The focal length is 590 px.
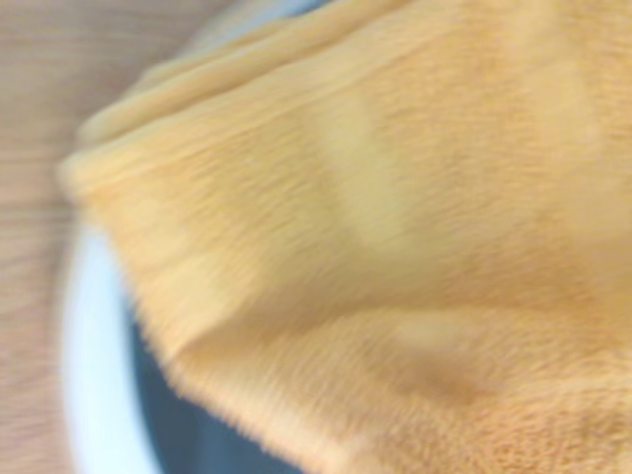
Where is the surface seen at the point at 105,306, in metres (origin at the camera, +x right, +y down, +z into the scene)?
(-0.069, 0.021, 0.186)

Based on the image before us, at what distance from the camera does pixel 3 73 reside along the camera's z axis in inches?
7.60

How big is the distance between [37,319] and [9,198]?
41mm

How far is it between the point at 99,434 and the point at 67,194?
7.8cm

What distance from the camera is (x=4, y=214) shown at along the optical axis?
0.197m

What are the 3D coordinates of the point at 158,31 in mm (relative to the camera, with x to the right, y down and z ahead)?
(-53, -67, 191)

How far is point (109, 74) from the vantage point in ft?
0.630

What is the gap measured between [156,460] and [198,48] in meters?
0.131

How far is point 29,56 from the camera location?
192mm

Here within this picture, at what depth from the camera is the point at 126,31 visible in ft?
0.627

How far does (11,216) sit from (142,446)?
8.6 centimetres

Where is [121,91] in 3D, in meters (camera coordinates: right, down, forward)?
(-0.065, -0.048, 0.192)

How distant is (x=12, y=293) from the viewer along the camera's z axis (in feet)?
0.652

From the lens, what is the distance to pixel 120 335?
0.612 feet

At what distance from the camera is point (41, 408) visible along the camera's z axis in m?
0.201

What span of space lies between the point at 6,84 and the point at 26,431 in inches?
4.55

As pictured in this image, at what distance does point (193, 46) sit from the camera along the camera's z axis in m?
0.190
